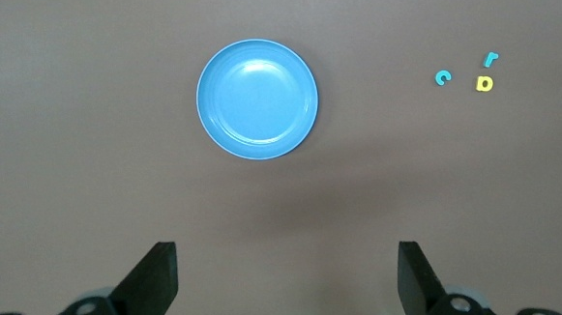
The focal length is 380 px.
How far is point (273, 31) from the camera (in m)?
0.620
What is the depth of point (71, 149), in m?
0.656
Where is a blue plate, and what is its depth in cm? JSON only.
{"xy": [258, 100], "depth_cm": 62.8}
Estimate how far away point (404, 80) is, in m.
0.625
